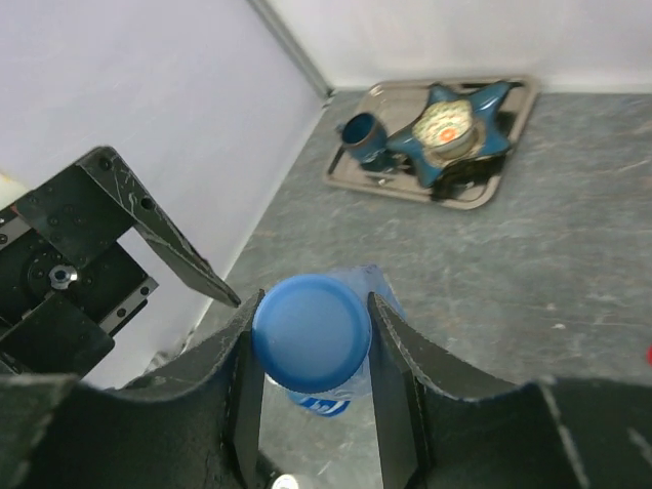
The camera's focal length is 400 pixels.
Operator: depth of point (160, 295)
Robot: The camera is 835 millimetres from point (160, 295).
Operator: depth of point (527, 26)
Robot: The camera is 584 millimetres from point (527, 26).
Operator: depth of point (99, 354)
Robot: The camera is 247 millimetres from point (99, 354).
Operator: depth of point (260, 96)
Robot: The camera is 880 millimetres from point (260, 96).
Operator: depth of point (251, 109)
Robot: The camera is 873 millimetres from point (251, 109).
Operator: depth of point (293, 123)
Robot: The camera is 959 millimetres from point (293, 123).
